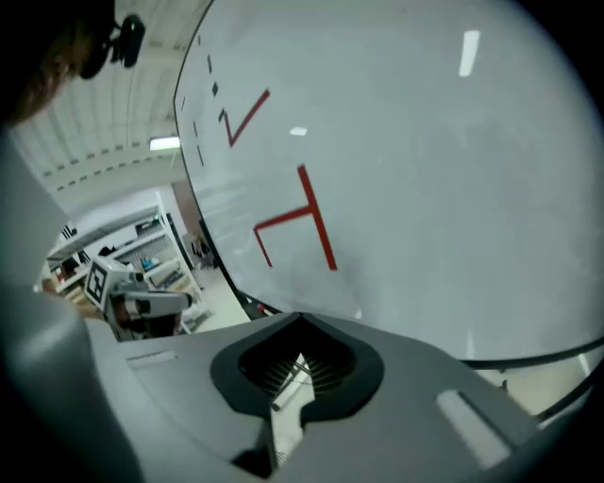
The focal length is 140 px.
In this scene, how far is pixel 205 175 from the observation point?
0.316 meters

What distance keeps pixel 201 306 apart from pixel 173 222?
4.898 m

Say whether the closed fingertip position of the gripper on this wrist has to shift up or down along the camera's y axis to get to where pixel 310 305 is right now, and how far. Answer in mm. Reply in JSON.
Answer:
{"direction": "down", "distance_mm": 59}

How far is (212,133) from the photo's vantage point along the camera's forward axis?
218mm

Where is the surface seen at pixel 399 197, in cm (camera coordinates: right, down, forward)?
(7.4, -3.4, 9.4)

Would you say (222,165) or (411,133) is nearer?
(411,133)

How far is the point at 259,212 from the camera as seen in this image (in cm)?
22.0

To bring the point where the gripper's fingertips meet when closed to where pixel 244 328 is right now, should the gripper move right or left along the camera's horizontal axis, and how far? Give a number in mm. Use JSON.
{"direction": "left", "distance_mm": 30}

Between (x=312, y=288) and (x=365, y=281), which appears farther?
(x=312, y=288)

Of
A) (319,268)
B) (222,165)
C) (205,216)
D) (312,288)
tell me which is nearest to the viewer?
(319,268)

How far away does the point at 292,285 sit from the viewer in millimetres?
248

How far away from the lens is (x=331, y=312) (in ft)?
0.688

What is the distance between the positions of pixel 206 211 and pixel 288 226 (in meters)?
0.391

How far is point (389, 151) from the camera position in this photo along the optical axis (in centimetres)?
8.5

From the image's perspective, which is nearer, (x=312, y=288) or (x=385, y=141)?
(x=385, y=141)

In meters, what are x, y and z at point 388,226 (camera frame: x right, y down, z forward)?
(0.072, -0.013, 0.110)

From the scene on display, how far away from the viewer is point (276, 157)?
15.1 cm

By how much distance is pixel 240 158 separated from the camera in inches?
7.68

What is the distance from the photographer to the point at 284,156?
0.472ft

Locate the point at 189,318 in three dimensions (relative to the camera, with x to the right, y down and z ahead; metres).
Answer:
(-1.594, 1.067, 1.531)

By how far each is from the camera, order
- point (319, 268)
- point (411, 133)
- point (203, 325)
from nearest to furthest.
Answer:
point (411, 133), point (319, 268), point (203, 325)

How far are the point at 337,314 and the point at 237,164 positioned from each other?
29.0cm

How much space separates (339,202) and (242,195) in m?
0.181

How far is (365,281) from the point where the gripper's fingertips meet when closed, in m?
0.087

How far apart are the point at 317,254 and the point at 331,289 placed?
0.178 feet

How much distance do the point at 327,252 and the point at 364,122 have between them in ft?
0.434

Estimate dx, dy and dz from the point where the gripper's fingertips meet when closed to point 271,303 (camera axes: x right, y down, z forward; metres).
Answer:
(-0.078, 0.110, 0.250)
